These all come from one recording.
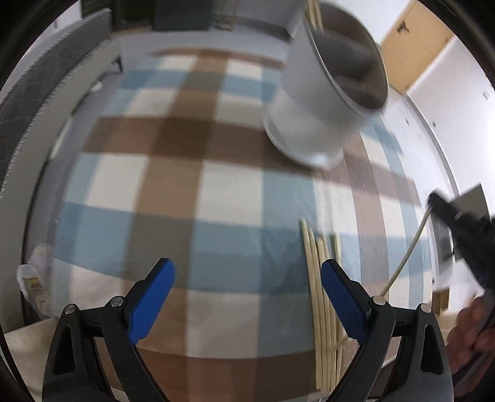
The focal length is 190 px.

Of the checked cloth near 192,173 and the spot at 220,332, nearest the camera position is the spot at 220,332.
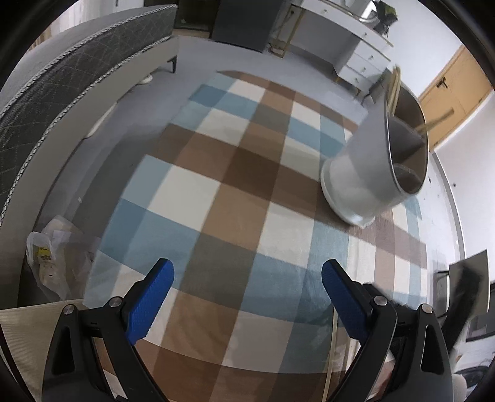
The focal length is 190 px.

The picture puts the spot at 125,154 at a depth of 57 cm.
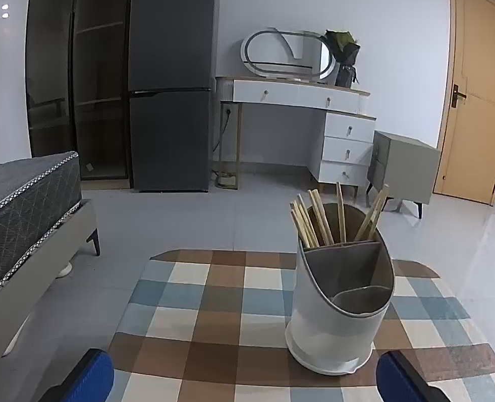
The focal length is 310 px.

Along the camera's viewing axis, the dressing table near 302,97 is 179 cm out.
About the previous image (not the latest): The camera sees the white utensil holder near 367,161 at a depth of 17 cm.
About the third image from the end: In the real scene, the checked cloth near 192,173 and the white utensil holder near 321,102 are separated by 14 cm, point to point.
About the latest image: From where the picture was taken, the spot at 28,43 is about 158 cm away.
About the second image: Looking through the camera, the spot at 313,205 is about 24 cm away.
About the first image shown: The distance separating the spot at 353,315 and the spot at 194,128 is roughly 23 cm.
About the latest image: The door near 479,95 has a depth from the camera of 217 cm.
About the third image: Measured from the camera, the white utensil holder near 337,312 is 28 cm away.
